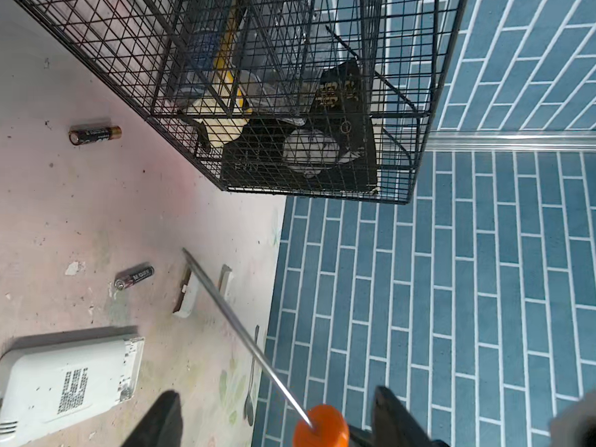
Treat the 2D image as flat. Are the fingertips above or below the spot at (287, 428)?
above

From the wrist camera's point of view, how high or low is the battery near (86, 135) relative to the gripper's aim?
1.9 centimeters up

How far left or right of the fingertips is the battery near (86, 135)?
13.5 centimeters left

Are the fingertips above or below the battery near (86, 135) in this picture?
below

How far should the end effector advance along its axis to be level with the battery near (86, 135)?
18.7 centimeters

